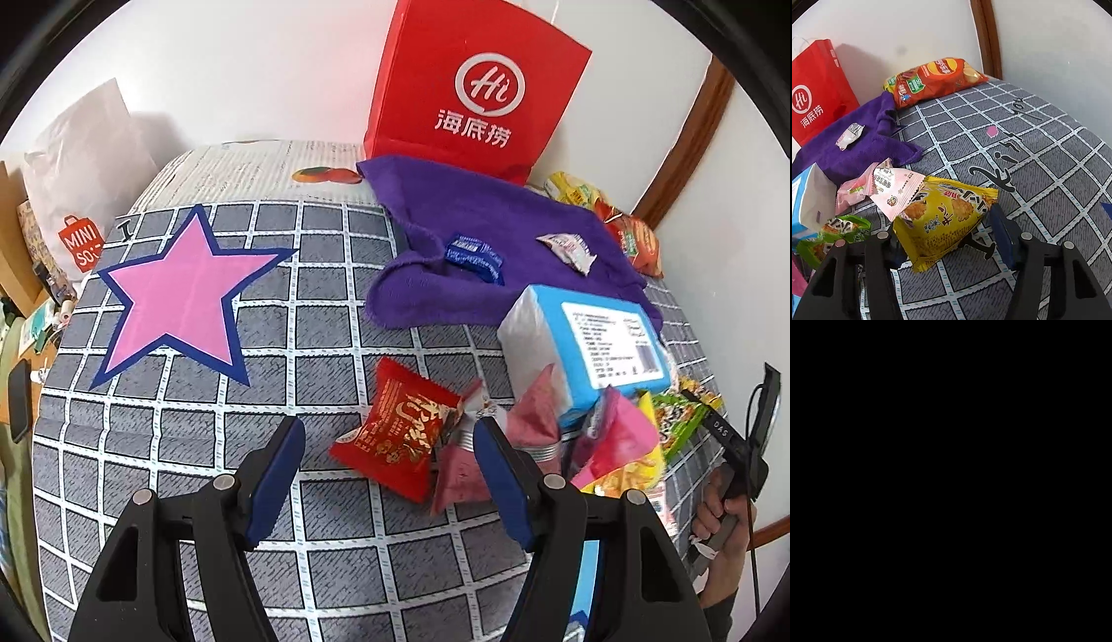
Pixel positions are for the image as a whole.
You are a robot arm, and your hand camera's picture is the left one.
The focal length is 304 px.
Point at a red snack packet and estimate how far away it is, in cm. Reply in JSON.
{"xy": [402, 429], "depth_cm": 15.6}
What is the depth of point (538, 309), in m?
0.177
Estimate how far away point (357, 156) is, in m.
0.356
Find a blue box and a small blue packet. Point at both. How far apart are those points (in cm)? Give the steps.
Blue box: pixel (592, 339), depth ≈ 16.8 cm
Small blue packet: pixel (476, 254), depth ≈ 24.5 cm
Difference across the image ≈ 9.5 cm
Depth difference = 24.5 - 16.8 = 7.7 cm
Total distance = sqrt(difference across the image^2 + depth difference^2) = sqrt(9.5^2 + 7.7^2) = 12.2 cm
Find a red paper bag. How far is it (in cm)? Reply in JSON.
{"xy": [473, 89], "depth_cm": 23.7}
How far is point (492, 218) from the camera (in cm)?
32.2
